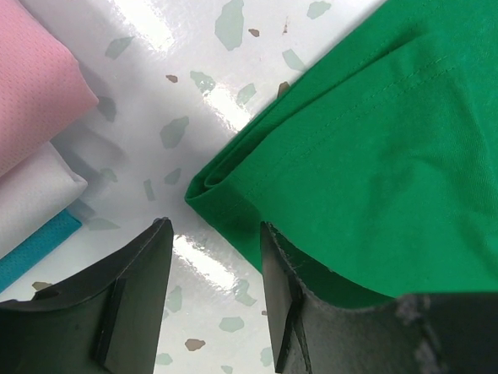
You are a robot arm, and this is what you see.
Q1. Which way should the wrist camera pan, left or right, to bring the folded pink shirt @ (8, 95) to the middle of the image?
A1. Left.

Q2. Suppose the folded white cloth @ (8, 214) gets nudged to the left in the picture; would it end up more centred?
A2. No.

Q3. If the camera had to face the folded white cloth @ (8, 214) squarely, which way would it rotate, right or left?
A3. Left.

